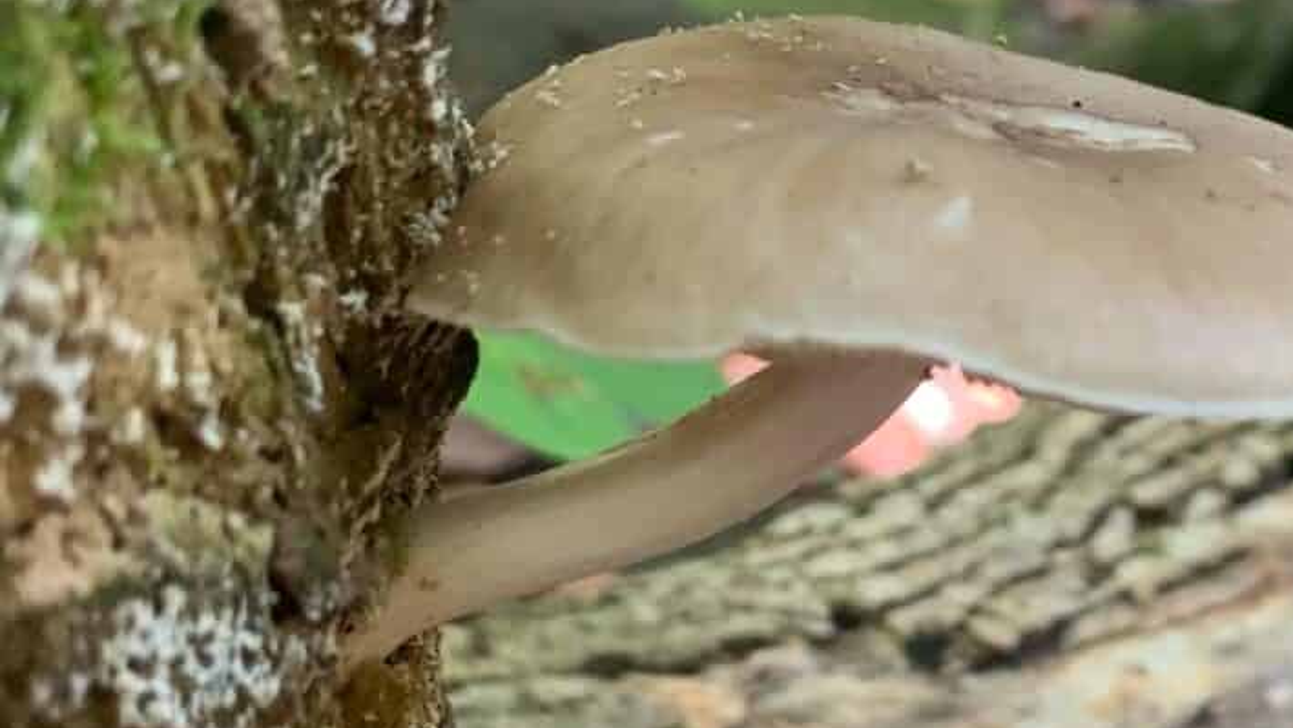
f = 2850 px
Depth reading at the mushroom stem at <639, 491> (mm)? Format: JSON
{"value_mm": 238}
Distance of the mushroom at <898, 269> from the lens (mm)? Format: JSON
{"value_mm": 202}
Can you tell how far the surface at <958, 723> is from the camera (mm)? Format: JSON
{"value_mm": 339}
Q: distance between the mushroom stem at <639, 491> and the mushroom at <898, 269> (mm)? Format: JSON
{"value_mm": 46}
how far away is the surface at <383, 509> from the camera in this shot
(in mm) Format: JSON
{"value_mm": 232}
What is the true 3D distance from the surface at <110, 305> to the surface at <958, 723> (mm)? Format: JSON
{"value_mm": 157}
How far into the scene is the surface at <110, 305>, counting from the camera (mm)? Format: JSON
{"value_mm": 203}
